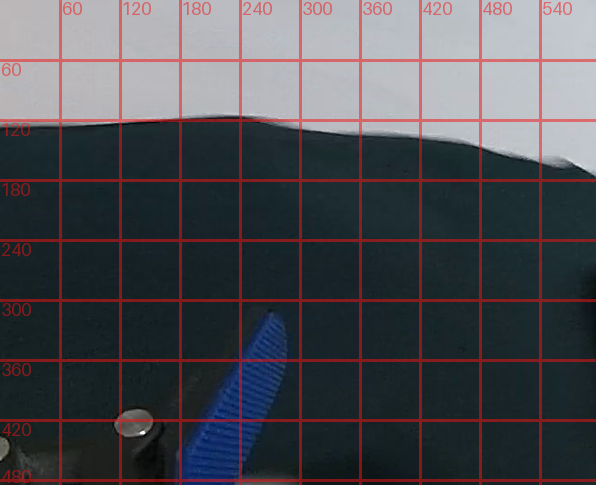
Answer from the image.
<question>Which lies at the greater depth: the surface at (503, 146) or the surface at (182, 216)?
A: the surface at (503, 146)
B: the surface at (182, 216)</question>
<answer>A</answer>
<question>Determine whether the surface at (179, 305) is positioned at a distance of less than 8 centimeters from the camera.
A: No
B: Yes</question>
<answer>A</answer>
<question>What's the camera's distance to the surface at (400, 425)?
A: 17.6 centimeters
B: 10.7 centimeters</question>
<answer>A</answer>
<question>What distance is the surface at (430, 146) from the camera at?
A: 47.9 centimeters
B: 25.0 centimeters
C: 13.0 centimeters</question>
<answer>B</answer>
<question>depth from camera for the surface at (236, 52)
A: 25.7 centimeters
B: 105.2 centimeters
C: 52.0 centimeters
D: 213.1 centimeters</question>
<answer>A</answer>
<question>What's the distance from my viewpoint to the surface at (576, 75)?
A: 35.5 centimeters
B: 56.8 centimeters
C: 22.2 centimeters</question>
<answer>A</answer>
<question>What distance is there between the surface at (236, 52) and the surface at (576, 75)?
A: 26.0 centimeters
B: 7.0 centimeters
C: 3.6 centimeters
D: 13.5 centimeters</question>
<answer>A</answer>
